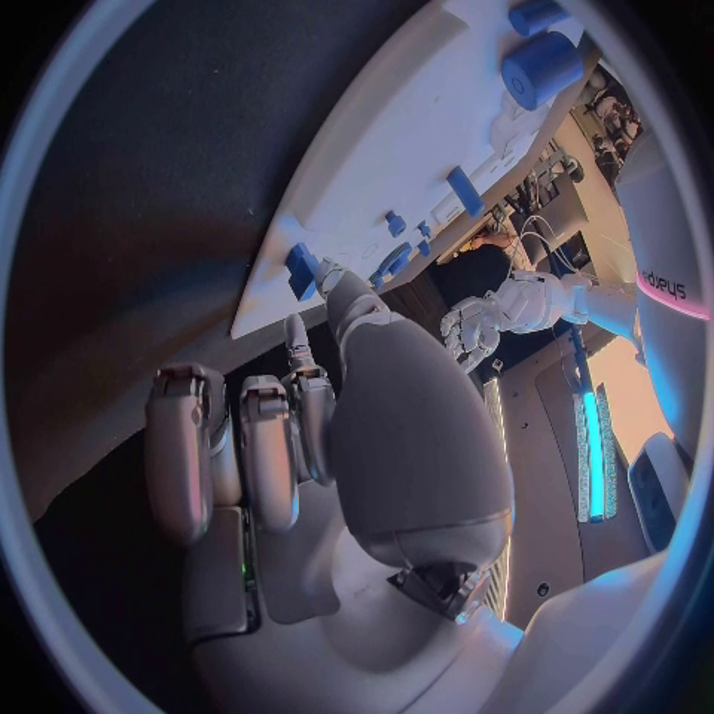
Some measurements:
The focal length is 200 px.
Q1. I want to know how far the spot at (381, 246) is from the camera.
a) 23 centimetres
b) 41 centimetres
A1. a)

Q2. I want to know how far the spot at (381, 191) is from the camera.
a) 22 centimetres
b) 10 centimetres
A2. b)

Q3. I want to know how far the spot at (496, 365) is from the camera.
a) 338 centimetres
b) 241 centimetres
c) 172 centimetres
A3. b)

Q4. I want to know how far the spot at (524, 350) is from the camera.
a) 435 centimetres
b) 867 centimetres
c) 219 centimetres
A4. c)

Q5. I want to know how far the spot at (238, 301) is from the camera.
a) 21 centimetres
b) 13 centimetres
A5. b)

